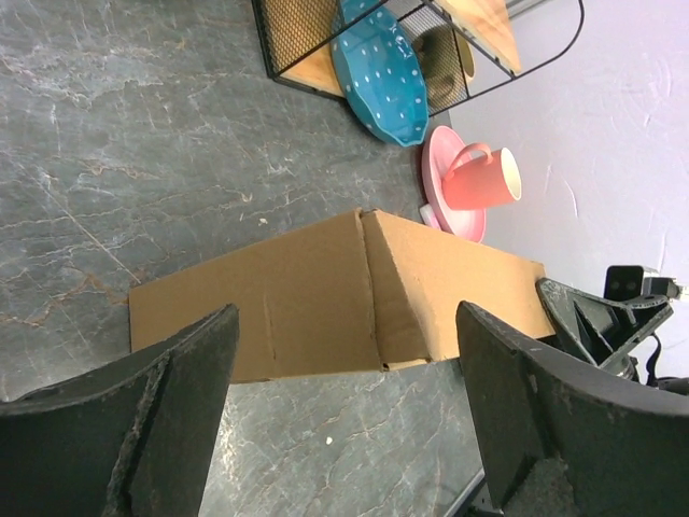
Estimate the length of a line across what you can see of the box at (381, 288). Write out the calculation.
Real size ≈ 30.4 cm
Opposite edges: (130, 310), (541, 275)
Apparent size = √((541 - 130)² + (310 - 275)²) = 412 px
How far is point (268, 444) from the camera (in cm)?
32.4
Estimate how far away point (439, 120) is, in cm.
73.9
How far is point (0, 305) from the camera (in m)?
0.212
